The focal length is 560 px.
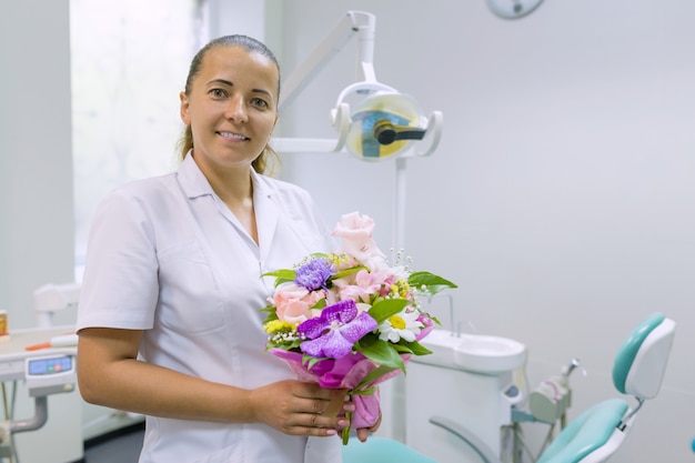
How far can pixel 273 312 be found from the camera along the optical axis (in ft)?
2.92

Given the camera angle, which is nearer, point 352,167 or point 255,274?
point 255,274

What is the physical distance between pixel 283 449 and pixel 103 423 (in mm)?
2312

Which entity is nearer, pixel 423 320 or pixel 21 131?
pixel 423 320

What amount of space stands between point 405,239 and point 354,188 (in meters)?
0.45

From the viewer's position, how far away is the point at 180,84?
11.1ft

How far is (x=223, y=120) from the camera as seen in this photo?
3.18ft

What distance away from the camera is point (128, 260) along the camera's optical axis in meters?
0.88

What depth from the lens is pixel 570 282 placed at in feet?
7.42

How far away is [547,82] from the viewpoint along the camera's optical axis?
7.49ft

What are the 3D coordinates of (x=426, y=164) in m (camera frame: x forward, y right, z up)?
(2.68, 0.38, 0.32)

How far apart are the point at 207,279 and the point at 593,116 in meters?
1.80

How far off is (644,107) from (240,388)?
1842mm

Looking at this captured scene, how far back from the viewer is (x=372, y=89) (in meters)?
1.65

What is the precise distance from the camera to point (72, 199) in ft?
8.29

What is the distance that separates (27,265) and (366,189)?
1612 millimetres

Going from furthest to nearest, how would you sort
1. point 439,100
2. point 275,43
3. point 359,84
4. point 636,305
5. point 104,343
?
point 275,43 → point 439,100 → point 636,305 → point 359,84 → point 104,343

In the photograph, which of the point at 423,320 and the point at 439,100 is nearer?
the point at 423,320

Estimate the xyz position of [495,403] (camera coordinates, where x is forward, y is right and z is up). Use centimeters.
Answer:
(194, 51, -59)

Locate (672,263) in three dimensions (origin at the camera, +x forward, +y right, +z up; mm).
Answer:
(2033, 1170, -116)

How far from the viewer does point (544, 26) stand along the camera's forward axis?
7.49ft

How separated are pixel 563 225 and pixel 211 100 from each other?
1.71 m

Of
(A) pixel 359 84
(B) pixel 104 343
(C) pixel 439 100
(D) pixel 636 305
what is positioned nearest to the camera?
(B) pixel 104 343
